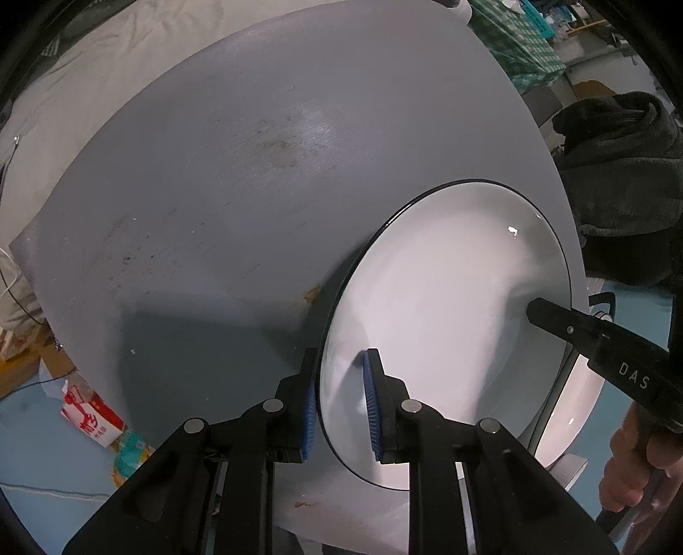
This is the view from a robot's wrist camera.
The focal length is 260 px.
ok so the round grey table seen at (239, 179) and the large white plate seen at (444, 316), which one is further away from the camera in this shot large white plate
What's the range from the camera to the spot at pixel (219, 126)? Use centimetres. 9.3
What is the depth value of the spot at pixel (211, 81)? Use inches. 3.4
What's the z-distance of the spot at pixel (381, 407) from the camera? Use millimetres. 77
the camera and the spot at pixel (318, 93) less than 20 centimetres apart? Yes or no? Yes
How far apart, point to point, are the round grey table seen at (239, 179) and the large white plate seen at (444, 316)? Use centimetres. 11.8
